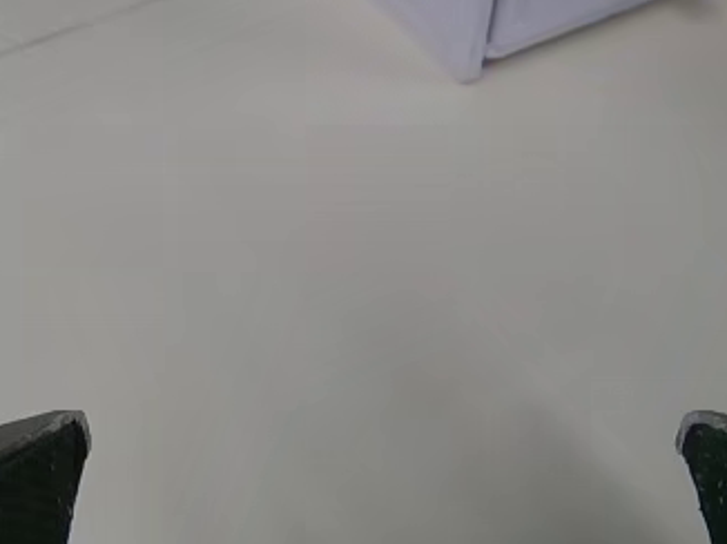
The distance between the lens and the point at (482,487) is 202 mm.
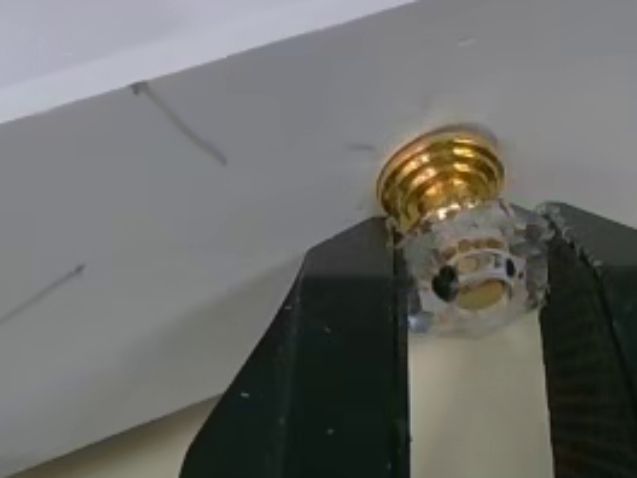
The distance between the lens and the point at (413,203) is 95 mm.
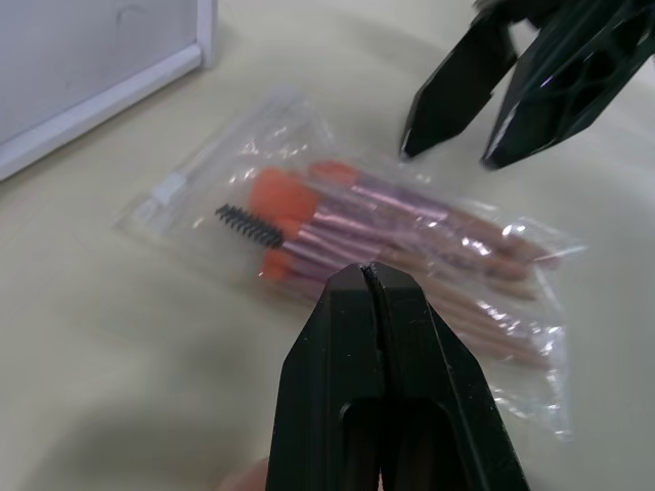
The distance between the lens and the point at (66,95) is 130 mm.
